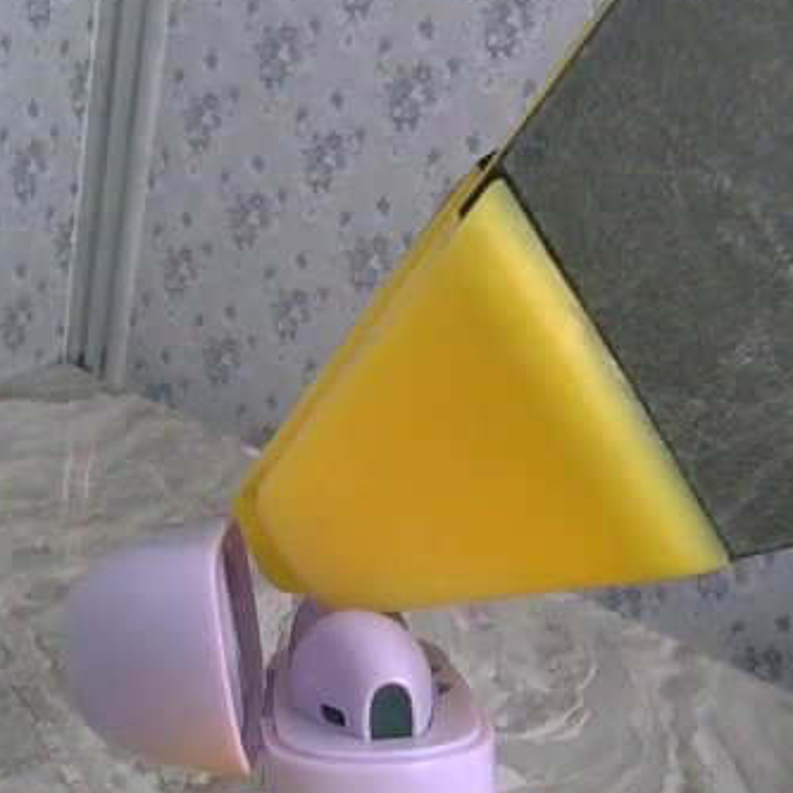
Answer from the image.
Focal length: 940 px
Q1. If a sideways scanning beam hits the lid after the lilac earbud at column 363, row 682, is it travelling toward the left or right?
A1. Left

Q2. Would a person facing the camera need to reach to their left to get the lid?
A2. No

